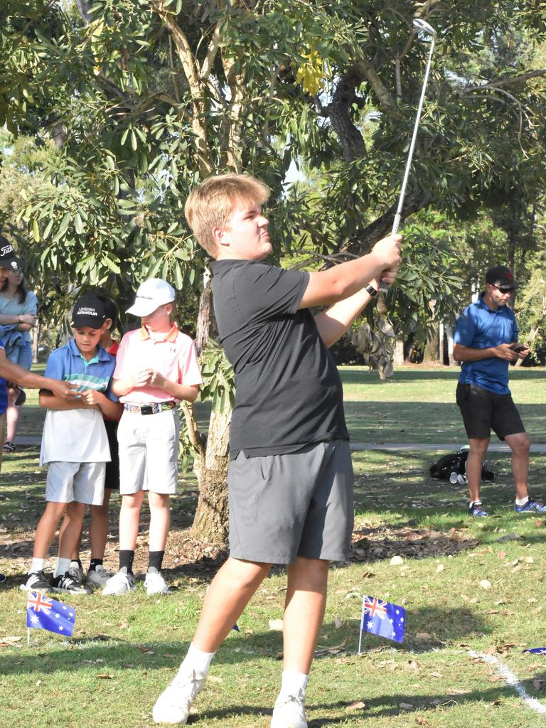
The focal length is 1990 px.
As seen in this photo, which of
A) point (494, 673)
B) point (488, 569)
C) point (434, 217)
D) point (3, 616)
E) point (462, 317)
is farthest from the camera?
point (434, 217)

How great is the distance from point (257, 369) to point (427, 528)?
924 centimetres

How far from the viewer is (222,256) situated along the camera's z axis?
753 cm

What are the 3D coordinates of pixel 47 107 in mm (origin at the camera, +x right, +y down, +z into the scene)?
(-1724, -1963, 15220)

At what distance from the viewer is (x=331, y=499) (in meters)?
7.15

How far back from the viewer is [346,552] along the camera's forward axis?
718cm

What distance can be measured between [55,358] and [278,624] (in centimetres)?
237

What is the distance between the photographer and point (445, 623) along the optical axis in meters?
11.0

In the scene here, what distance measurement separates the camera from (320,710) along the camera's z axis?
779 centimetres

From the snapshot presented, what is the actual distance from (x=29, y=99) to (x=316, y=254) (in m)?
2.33

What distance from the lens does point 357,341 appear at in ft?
45.7

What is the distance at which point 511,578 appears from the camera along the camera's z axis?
12.8 m

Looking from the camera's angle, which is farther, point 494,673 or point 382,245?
point 494,673

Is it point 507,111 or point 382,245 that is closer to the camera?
point 382,245

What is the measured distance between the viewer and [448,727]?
24.4ft

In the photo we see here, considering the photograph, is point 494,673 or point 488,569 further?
point 488,569

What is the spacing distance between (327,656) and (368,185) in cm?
557

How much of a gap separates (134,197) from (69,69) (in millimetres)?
902

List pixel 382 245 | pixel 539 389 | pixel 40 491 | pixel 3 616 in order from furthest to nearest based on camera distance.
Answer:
pixel 539 389, pixel 40 491, pixel 3 616, pixel 382 245

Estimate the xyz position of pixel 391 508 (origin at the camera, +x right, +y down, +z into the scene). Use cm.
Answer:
(109, 133, 1824)

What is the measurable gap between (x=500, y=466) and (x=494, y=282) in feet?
23.1

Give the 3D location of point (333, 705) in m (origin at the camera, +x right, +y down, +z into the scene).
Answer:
(0.24, 1.36, 7.91)

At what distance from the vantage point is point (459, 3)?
55.4 feet
